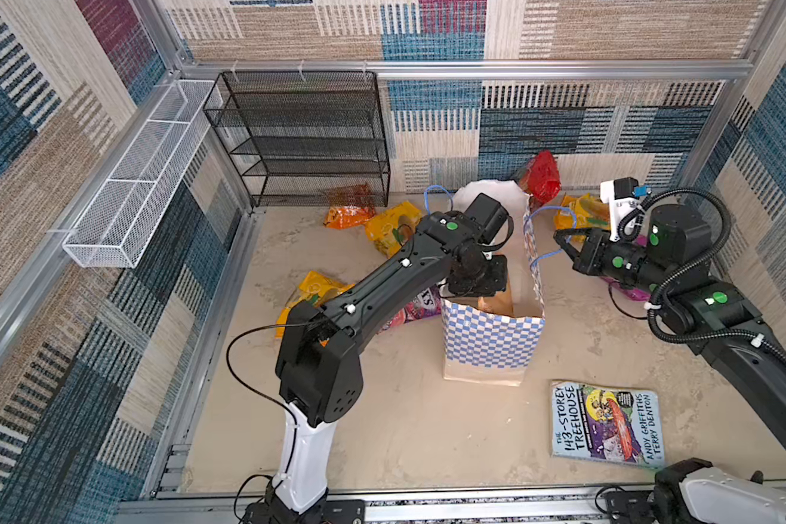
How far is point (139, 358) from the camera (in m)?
0.830
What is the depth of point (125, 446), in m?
0.786
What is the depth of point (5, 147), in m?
0.581
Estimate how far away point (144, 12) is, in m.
0.847
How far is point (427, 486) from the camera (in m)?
0.789
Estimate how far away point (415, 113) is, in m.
1.093
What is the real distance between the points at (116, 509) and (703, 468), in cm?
94.5
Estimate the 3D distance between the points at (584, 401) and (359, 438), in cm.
42.7
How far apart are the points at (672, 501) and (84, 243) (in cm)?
94.1
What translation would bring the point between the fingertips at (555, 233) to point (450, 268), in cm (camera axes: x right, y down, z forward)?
-17.2, 4.9, -10.5
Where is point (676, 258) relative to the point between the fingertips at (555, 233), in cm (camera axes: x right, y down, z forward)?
10.3, 3.3, -18.3
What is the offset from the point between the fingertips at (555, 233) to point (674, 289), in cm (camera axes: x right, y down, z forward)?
10.2, 7.0, -18.2
